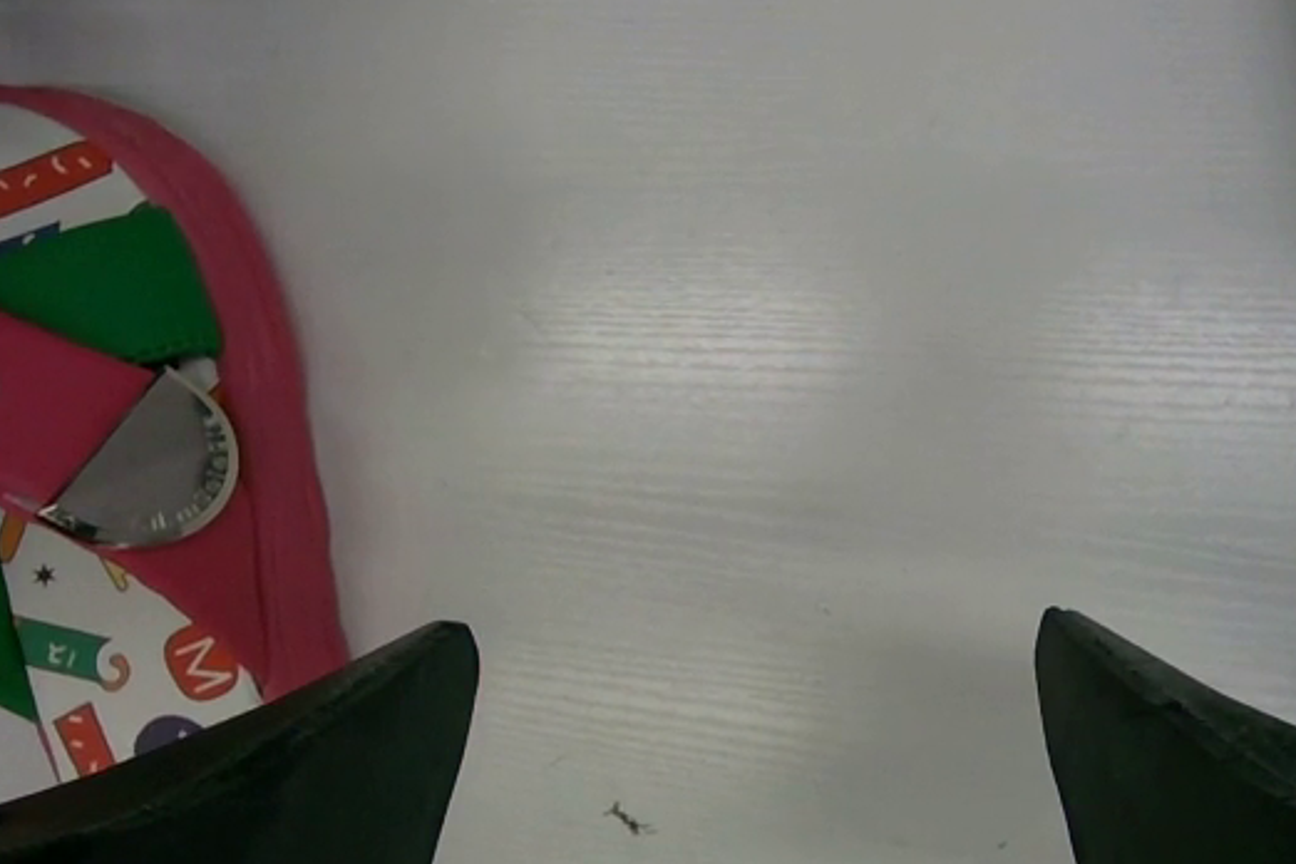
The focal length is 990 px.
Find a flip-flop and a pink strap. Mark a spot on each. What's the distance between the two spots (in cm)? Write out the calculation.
Flip-flop: at (140, 326), depth ≈ 26.5 cm
Pink strap: at (55, 393), depth ≈ 24.5 cm
Offset in the image plane ≈ 2.2 cm
Depth offset = 26.5 − 24.5 = 2.0 cm
Straight-line distance = √(offset in the image plane² + depth offset²) = √(2.2² + 2.0²) = 3.0 cm
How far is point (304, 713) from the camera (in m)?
0.103
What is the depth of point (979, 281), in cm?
27.8
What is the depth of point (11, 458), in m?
0.236
